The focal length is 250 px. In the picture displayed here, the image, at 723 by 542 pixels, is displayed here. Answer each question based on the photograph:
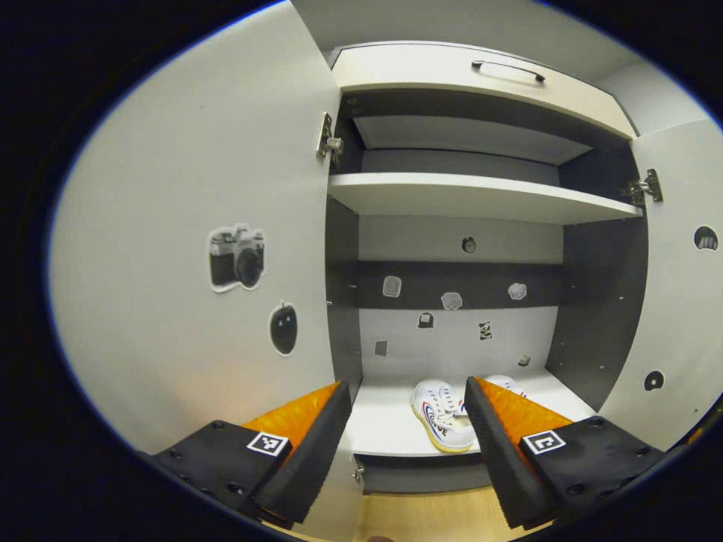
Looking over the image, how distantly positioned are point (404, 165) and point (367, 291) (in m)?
0.269

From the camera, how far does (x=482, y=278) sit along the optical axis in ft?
1.258

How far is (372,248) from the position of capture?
0.402m

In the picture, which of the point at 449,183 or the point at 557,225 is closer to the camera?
the point at 449,183

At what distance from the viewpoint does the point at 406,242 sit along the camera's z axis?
0.393 m

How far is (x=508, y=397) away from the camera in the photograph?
0.309ft

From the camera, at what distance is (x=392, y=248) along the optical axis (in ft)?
1.304

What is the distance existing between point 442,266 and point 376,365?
24.8 cm

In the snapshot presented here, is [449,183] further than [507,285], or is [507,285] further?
[507,285]

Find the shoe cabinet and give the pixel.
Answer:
(483, 196)

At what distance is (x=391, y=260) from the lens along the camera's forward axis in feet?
1.314

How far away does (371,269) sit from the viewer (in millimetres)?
407

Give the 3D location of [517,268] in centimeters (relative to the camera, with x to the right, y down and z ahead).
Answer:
(28.2, -0.6, 37.1)

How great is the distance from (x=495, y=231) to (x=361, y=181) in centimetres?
27.5

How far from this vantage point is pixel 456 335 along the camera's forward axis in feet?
1.330

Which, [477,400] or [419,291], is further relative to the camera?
[419,291]

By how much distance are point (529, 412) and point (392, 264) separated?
34.0 centimetres

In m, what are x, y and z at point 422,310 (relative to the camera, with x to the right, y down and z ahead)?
(0.106, 0.079, 0.406)

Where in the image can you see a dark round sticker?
[285, 327]
